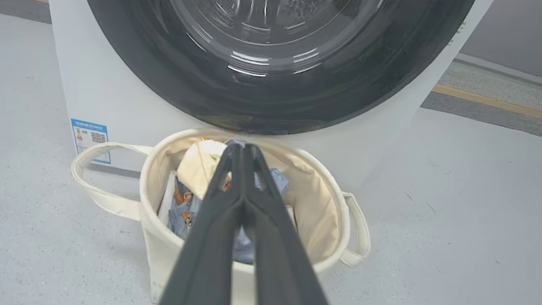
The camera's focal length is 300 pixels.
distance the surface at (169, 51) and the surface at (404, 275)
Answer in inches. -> 25.9 inches.
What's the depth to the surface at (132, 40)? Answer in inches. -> 15.2 inches.
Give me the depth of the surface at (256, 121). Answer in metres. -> 0.490 metres.
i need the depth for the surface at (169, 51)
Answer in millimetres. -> 407 millimetres.
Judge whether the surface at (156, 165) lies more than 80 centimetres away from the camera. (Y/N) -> N.
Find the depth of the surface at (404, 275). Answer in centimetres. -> 68.5 centimetres.
